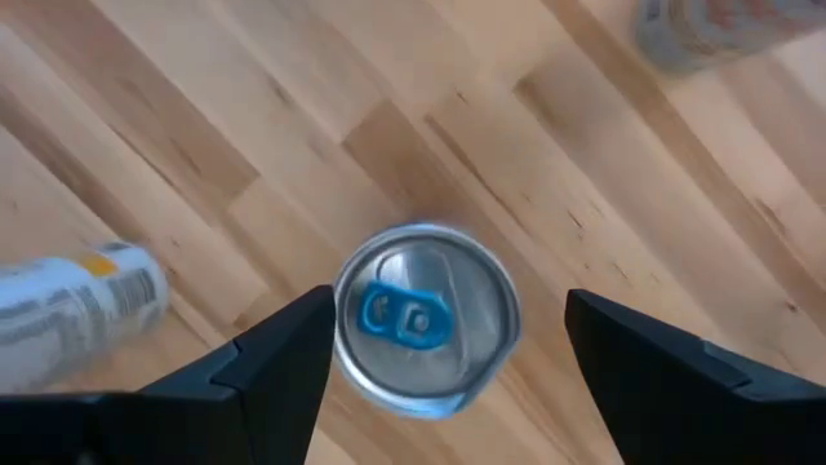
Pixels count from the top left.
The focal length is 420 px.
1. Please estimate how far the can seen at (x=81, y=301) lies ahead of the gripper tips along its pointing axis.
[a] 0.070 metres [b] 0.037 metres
[a]
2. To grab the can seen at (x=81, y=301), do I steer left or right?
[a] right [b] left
[b]
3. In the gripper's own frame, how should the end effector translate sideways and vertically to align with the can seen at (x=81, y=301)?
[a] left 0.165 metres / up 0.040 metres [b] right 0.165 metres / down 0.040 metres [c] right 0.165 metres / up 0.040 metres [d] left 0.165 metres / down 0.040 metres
[d]
